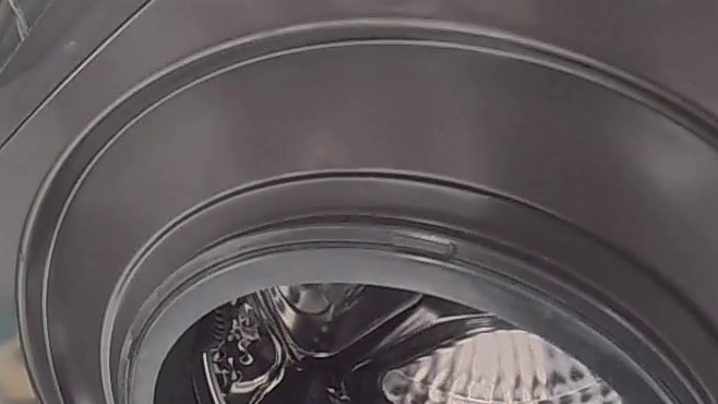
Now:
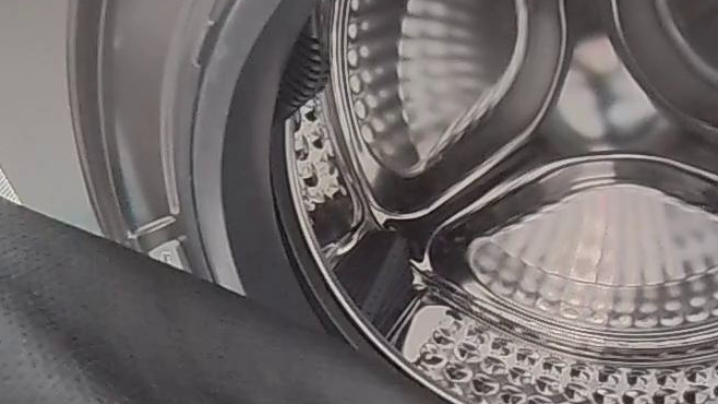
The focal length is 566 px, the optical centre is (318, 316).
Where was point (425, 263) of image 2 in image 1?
[343, 392]
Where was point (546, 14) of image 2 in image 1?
hidden
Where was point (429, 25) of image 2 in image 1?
hidden
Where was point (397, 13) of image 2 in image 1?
hidden
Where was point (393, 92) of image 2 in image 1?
hidden
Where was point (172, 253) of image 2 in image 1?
out of view
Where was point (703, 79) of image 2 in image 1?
hidden
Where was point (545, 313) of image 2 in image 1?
out of view
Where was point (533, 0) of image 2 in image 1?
hidden
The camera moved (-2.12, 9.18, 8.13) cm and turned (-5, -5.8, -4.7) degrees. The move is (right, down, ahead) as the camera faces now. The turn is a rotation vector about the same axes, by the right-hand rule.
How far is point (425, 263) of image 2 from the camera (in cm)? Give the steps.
Match in image 1: (343, 392)
Lens distortion: small
With the camera's turn undone = (343, 392) rotated by (5, 5.8, 4.7) degrees = (396, 347)
Disparity in y = 347 - 263 = 84 px
Pixels from centre = 347 - 316 = 31 px
Depth = (focal length * move down - pixels from centre * move ahead) / disparity = (566 * 9.18 - 31 * 8.13) / 84 = (5195.88 - 252.03) / 84 = 4943.85 / 84 = 58.9 cm
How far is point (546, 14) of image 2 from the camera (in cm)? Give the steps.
Match in image 1: hidden, so can't triangulate
Depth by eye ~ 39.4 cm
